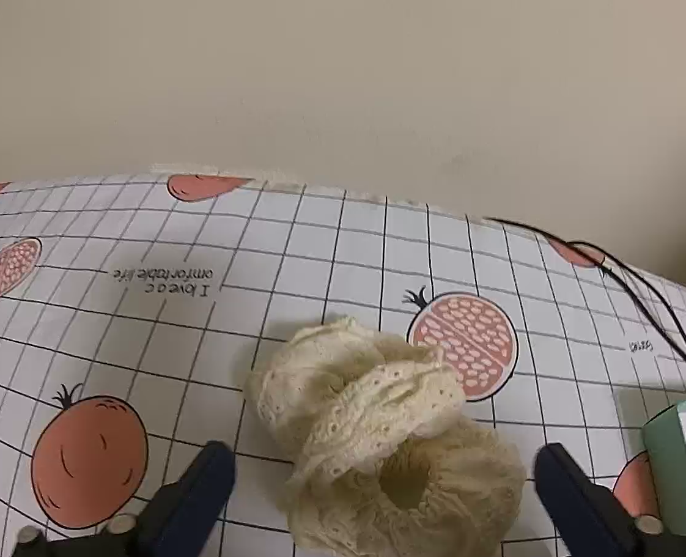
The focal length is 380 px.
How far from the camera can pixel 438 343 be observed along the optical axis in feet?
0.61

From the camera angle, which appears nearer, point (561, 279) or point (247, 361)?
point (247, 361)

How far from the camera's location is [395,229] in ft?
0.80

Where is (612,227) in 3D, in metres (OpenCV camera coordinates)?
(0.273, -0.065, 0.314)

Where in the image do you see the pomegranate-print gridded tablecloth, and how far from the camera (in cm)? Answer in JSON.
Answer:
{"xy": [323, 239], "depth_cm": 23.1}

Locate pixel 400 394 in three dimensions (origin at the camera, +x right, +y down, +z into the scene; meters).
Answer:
(0.018, 0.037, 0.115)

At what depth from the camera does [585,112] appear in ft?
0.80

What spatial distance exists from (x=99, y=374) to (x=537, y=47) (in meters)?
0.35

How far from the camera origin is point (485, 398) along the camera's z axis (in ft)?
0.55

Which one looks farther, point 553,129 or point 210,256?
point 553,129

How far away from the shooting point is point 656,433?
0.466 ft

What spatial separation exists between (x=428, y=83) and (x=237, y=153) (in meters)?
0.17

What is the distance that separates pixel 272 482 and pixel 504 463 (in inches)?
3.58

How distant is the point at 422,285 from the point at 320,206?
9.0 centimetres

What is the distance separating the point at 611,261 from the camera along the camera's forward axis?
10.21 inches

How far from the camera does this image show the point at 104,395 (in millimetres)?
149

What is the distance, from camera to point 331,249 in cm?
22.6
